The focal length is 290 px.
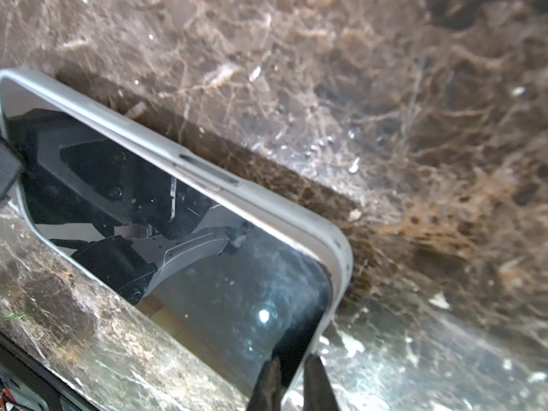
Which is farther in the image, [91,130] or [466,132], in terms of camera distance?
[91,130]

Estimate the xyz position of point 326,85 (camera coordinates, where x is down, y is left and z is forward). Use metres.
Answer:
(-0.029, -0.014, 0.073)

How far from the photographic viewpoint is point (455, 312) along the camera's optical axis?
0.078 m

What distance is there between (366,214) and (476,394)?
0.063 meters

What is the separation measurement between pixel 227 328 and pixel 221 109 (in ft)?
0.230

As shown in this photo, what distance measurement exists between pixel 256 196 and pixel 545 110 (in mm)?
70

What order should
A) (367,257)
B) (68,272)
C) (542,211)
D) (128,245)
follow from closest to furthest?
1. (542,211)
2. (367,257)
3. (128,245)
4. (68,272)

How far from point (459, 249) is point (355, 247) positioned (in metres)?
0.027

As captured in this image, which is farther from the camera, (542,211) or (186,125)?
(186,125)

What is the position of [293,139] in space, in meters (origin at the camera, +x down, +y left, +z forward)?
(-0.018, -0.006, 0.083)

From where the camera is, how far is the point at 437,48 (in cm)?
6.0

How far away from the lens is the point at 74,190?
0.118 metres

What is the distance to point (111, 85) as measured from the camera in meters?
0.107

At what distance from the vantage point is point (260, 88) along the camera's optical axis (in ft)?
0.268

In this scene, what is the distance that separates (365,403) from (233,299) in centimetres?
6.4

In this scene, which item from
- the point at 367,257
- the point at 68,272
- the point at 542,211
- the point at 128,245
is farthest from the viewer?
the point at 68,272

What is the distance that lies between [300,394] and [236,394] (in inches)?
1.54

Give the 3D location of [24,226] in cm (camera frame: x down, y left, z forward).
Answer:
(1.2, 14.6, 17.8)

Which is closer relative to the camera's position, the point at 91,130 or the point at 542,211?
the point at 542,211

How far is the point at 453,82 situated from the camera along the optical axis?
0.200 feet

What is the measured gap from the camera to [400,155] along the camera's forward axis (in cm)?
7.1

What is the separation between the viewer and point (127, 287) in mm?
125

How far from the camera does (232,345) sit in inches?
4.11
